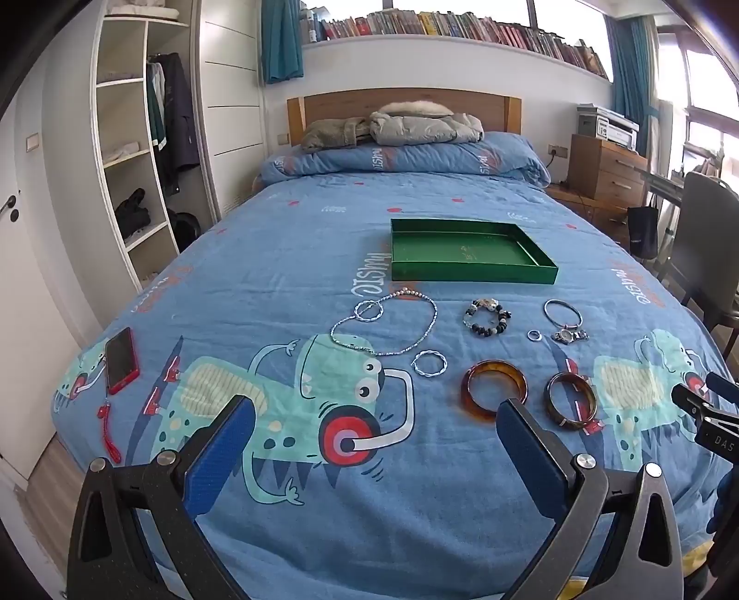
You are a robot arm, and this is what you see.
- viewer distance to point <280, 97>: 148.6 centimeters
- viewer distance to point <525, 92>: 128.3 centimeters
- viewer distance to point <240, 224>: 80.9 centimeters
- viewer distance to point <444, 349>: 34.0 centimeters
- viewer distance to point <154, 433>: 25.3 centimeters
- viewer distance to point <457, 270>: 43.8 centimeters
